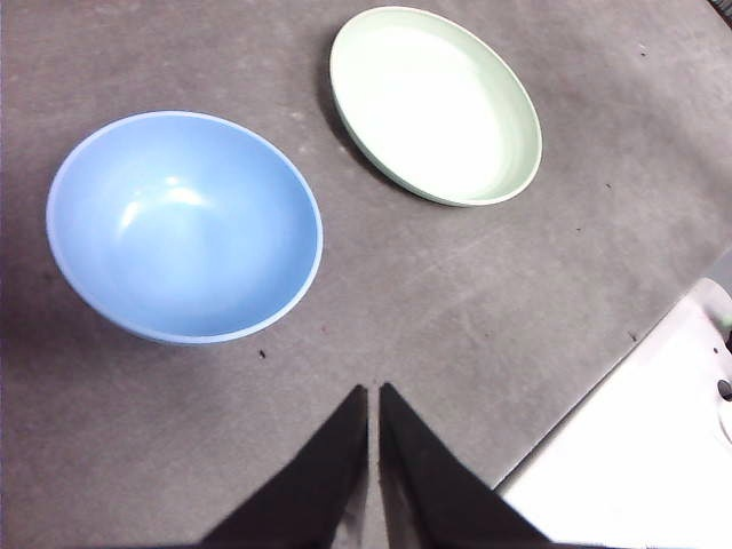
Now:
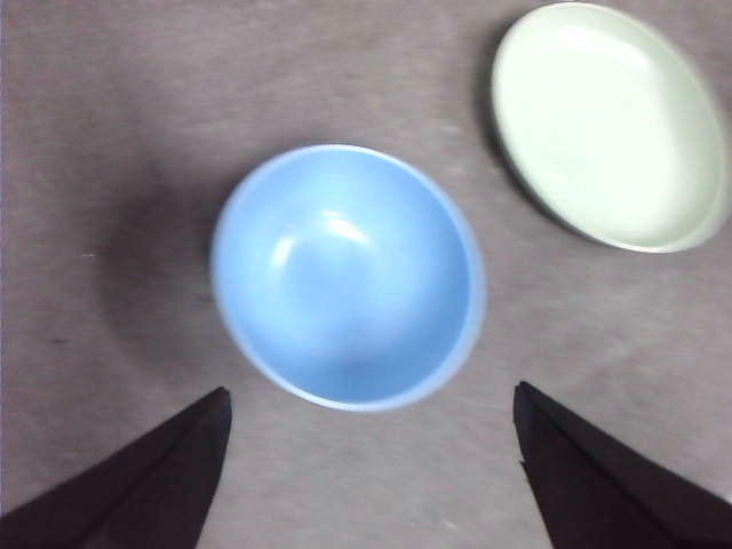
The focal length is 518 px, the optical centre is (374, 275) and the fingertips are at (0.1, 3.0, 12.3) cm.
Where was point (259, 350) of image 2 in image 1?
[103, 303]
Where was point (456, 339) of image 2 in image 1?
[305, 278]
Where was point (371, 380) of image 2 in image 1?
[224, 324]
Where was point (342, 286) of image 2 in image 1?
[189, 249]
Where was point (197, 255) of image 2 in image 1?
[39, 235]
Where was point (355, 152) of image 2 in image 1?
[191, 117]
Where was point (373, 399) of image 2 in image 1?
[223, 333]
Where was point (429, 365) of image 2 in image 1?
[280, 304]
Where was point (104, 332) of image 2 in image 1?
out of view
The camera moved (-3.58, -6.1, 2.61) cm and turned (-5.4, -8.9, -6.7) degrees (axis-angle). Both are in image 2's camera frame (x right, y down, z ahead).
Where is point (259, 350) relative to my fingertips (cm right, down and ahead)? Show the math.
Same point in image 1: (103, 303)
Lens distortion: small
Without the rotation = (103, 303) rotated by (5.4, 8.9, 6.7) degrees = (199, 229)
Shift in y = 229 - 350 = -121 px
Pixels from centre = 229 - 275 = -46 px
Depth = (focal length · move down - pixels from centre · move ahead) / shift = (518 · (-6.1) - (-46) · 2.61) / (-121) = (-3159.8 - (-120.06)) / (-121) = -3039.74 / (-121) = 25.1 cm
Right of the camera = (x - centre x) · depth / focal length = (259 - 374) · 25.1 / 518 = -5.6 cm
Down from the camera = (y - centre y) · depth / focal length = (350 - 275) · 25.1 / 518 = 3.6 cm
From the fingertips = (right, down, depth) - fingertips = (-5.6, 3.6, 25.1) - (0.1, 3.0, 12.3) = (-5.7, 0.6, 12.8) cm
Between the fingers? no
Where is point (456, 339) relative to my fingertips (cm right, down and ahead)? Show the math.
Same point in image 1: (305, 278)
Lens distortion: small
Without the rotation = (305, 278) rotated by (5.4, 8.9, 6.7) degrees = (389, 226)
Shift in y = 226 - 339 = -113 px
Pixels from centre = 226 - 275 = -49 px
Depth = (focal length · move down - pixels from centre · move ahead) / shift = (518 · (-6.1) - (-49) · 2.61) / (-113) = (-3159.8 - (-127.89)) / (-113) = -3031.91 / (-113) = 26.8 cm
Right of the camera = (x - centre x) · depth / focal length = (456 - 374) · 26.8 / 518 = 4.2 cm
Down from the camera = (y - centre y) · depth / focal length = (339 - 275) · 26.8 / 518 = 3.3 cm
From the fingertips = (right, down, depth) - fingertips = (4.2, 3.3, 26.8) - (0.1, 3.0, 12.3) = (4.1, 0.3, 14.5) cm
Between the fingers? no
